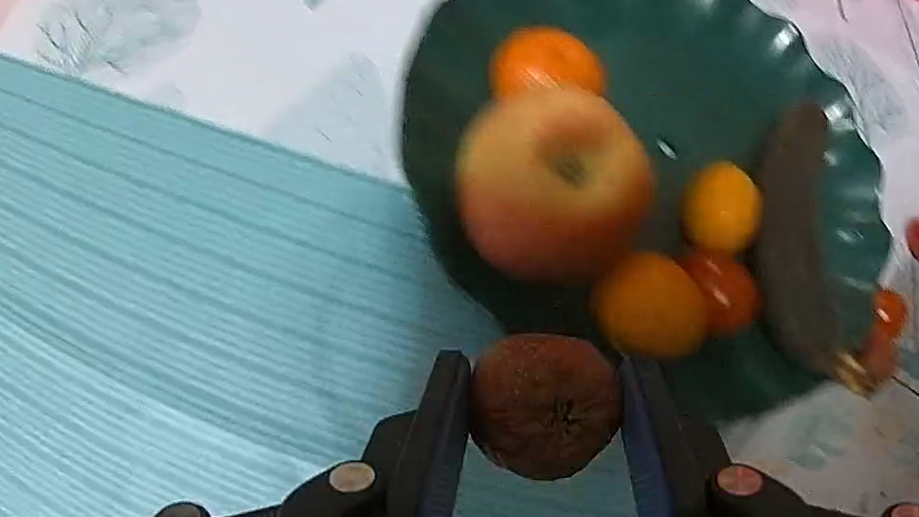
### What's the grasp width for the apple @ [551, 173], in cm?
I'd put it at 6.6 cm.

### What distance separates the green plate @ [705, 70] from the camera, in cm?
Close to 29.4 cm.

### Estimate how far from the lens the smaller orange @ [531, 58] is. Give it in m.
0.222 m.

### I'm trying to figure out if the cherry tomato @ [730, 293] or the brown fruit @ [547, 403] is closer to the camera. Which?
The nearer one is the brown fruit.

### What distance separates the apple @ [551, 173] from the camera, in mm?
About 181 mm from the camera.

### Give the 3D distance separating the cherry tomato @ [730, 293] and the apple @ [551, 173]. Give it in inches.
About 3.5 in apart.

